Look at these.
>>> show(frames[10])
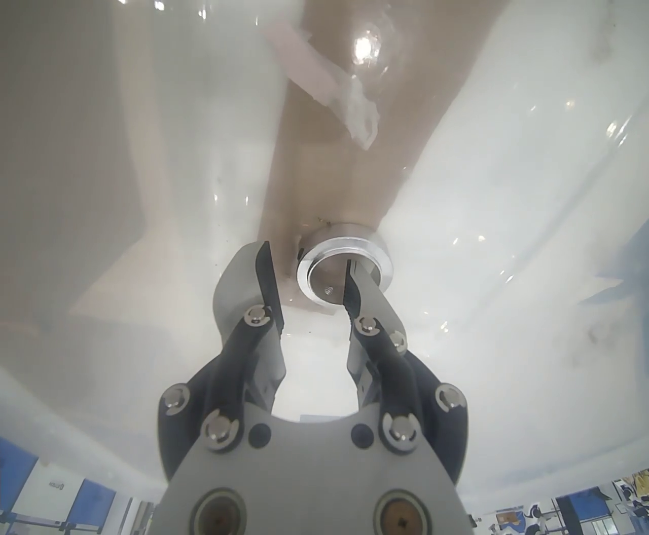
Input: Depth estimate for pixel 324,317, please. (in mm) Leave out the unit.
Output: 175
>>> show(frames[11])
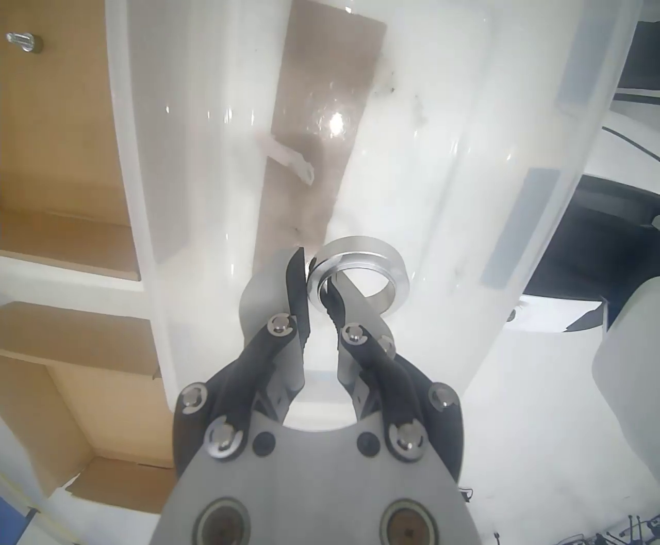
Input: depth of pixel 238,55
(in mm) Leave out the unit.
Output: 160
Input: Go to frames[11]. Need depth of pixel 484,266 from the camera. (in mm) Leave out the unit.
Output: 223
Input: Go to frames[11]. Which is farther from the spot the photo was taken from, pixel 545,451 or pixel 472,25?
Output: pixel 545,451
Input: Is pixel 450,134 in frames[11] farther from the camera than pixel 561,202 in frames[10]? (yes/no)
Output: yes
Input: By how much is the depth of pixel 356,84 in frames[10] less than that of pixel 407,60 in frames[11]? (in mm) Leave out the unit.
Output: 69
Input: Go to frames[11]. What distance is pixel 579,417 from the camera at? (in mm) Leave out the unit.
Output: 1214
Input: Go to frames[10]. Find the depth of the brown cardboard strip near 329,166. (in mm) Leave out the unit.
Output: 110
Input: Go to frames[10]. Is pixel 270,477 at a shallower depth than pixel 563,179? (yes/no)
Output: yes
